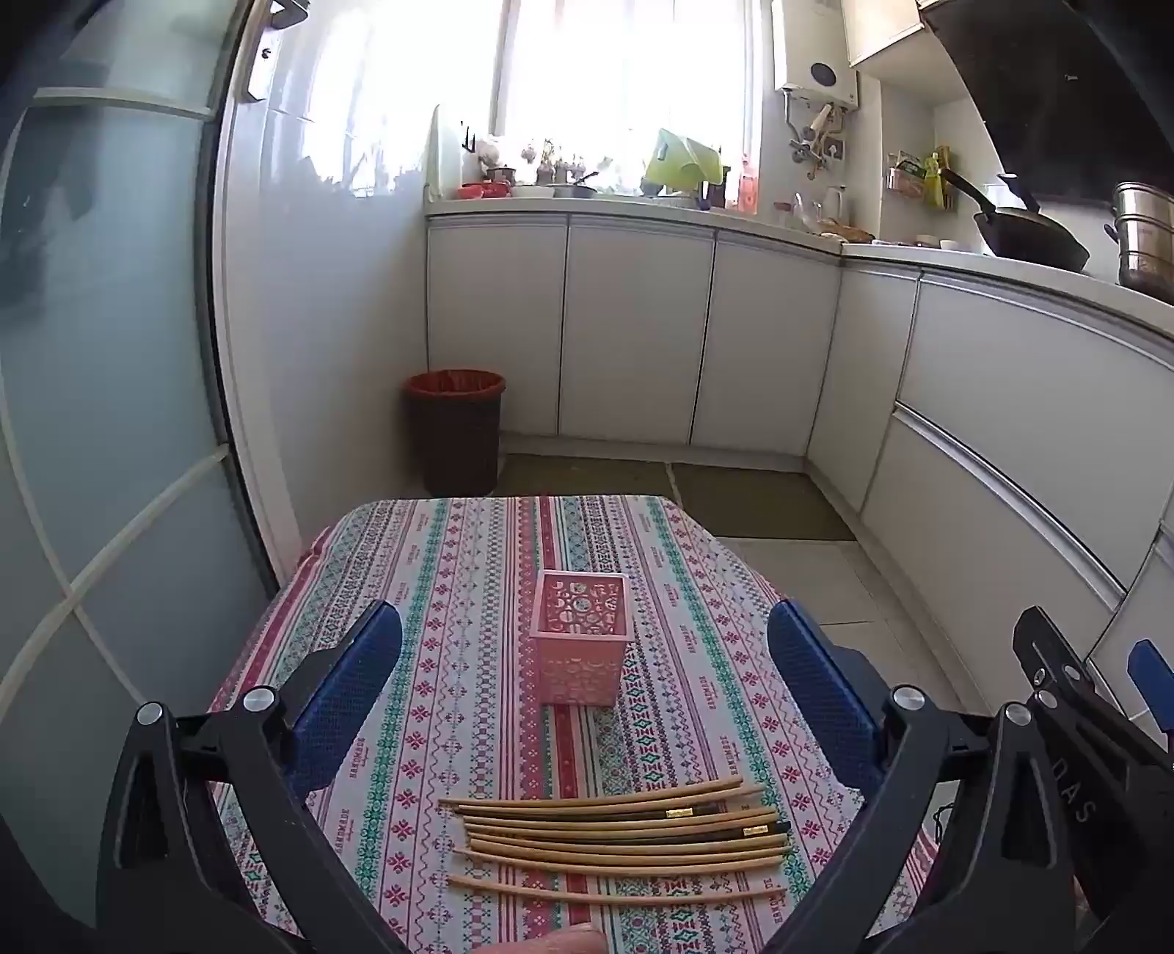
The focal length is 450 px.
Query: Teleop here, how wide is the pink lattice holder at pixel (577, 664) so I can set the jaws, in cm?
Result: roughly 7.4cm
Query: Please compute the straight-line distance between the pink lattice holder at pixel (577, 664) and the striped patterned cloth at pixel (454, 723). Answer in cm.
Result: Somewhere around 12.4cm.
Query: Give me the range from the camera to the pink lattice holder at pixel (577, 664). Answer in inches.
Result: It's 13.1in away.
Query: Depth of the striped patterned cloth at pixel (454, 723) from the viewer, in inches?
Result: Roughly 13.2in from the viewpoint.
